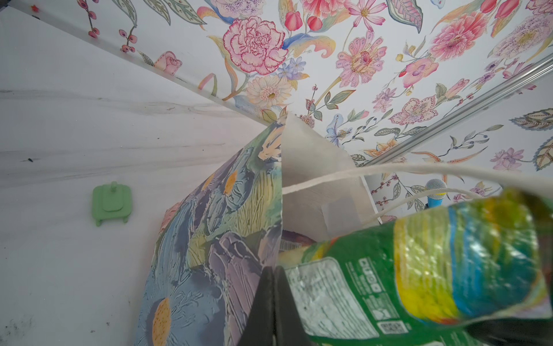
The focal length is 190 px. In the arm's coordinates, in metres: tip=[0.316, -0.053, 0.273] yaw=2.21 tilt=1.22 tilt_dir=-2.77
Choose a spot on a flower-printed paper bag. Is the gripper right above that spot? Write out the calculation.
Flower-printed paper bag: pixel (209, 254)
Going straight down, the gripper lands at: (156, 315)
Gap right in the picture ≈ -0.016 m (as if seen from straight overhead; perspective puts the point's pixel right of the landing spot)
Gap up in the picture ≈ 0.021 m
Picture right, in the arm's axes = (cos(yaw), sin(yaw)) = (cos(2.21), sin(2.21)) = (-0.597, 0.803)
Picture up, in the arm's axes = (-sin(yaw), cos(yaw)) = (-0.803, -0.597)
Move = gap right × picture right + gap up × picture up = -0.016 × (-0.597, 0.803) + 0.021 × (-0.803, -0.597) = (-0.007, -0.025) m
Goal = tip + move = (0.316, -0.053) + (-0.007, -0.025) = (0.309, -0.078) m
Length of the move = √((-0.007)² + (-0.025)²) = 0.026 m
Lined up (within 0.02 m)? 0.026 ≥ 0.02, so no
